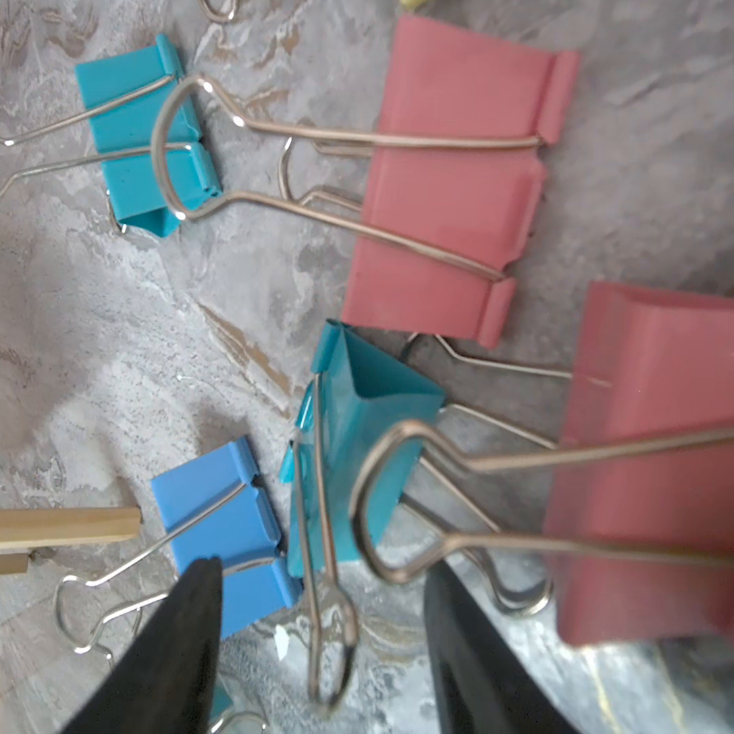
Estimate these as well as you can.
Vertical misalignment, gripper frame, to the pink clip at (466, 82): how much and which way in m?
up: 0.09 m

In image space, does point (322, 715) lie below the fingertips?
yes

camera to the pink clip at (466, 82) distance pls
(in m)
0.08 m

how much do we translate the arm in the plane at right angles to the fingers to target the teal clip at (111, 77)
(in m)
left: 0.07 m, up: 0.09 m

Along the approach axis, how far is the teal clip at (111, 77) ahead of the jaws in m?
0.10 m

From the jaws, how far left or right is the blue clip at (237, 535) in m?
left: 0.03 m

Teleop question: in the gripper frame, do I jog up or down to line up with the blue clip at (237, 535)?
down

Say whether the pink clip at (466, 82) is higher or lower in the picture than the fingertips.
higher

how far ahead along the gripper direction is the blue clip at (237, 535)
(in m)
0.04 m

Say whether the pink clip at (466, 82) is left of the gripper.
no

